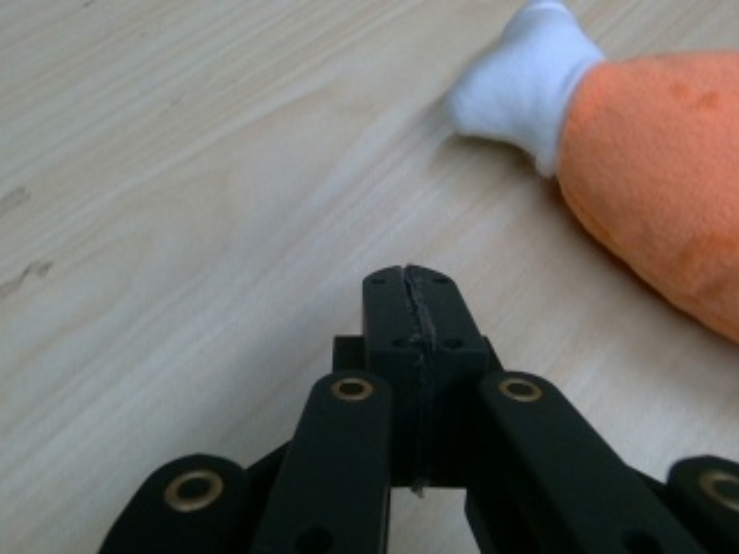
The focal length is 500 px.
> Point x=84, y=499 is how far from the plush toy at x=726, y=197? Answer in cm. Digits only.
17.0
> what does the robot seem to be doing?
it's hard to say for sure, but it may be about to pick up the soft item nearby, as its gripper is still empty.
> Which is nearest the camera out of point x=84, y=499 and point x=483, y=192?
point x=84, y=499
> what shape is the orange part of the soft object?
rounded and plump, cut off by the frame
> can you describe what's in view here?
a black gripper with its jaws closed points out over a pale wood-grain surface. at the upper right there's a soft, fuzzy orange thing with a white end, which looks like part of a plush toy. the surface is otherwise mostly bare, with a few darker marks on the left.
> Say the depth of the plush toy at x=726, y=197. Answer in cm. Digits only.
11.3
